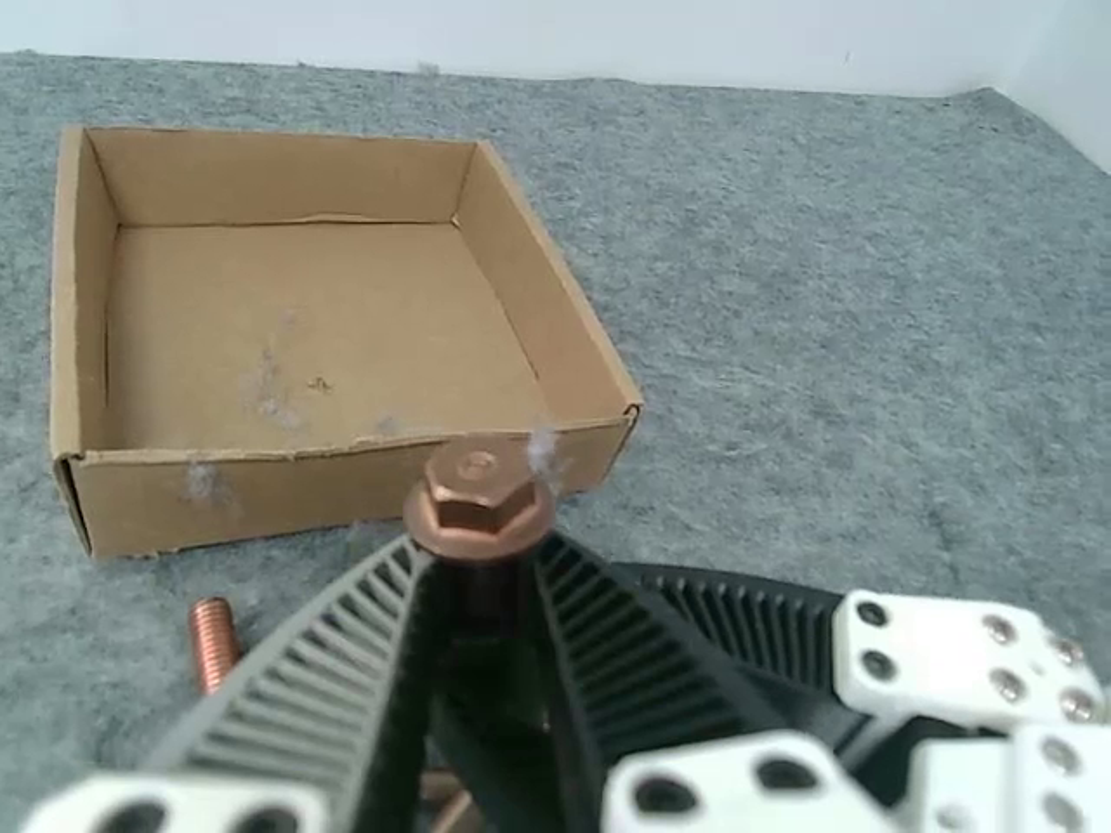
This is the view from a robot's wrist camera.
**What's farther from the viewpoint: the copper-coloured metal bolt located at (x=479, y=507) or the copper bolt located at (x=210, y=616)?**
the copper bolt

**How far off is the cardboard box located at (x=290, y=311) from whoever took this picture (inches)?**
10.6 inches

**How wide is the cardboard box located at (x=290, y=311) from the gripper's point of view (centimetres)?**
15.3 centimetres

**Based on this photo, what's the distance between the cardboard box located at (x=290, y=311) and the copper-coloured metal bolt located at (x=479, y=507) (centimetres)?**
18.4 centimetres

